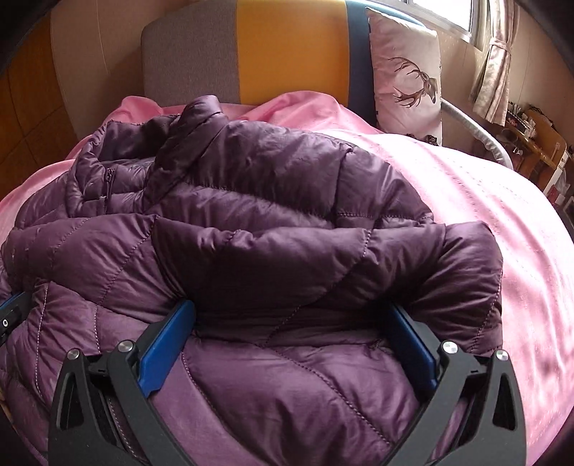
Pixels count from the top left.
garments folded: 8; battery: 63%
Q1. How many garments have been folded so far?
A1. 8 garments

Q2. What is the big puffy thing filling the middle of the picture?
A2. It is a quilted, padded jacket.

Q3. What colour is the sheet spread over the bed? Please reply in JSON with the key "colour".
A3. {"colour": "pink"}

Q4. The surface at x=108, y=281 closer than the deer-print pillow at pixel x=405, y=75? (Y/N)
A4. Y

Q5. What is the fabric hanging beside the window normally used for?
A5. Covering the window to block light

